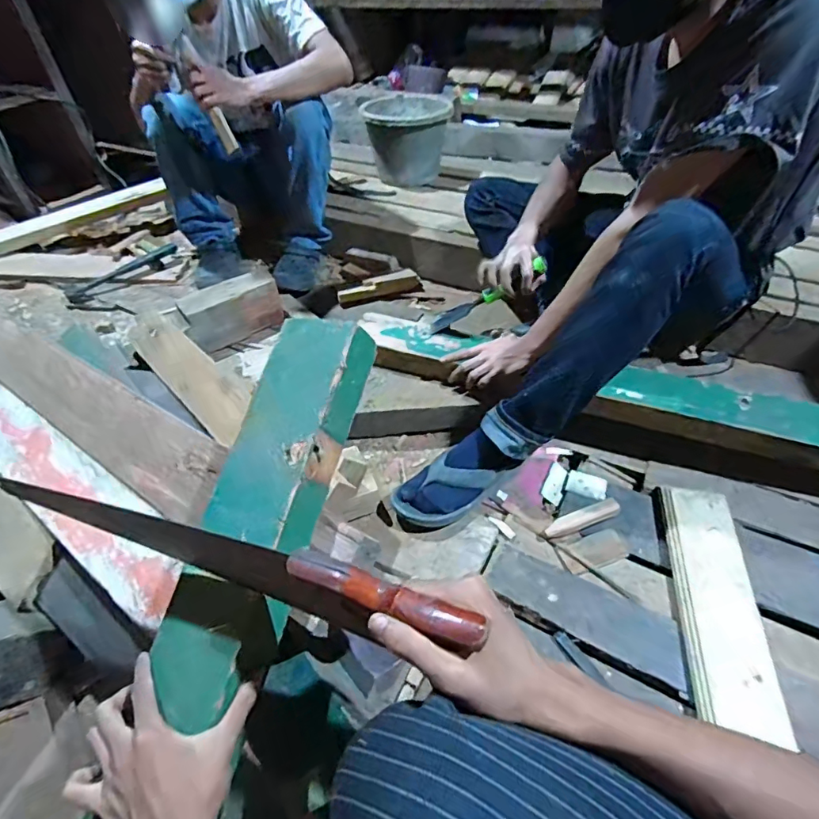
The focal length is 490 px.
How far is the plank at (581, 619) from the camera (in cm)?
75.7
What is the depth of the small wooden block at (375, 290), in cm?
134.7
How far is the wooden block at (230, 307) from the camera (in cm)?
121.9
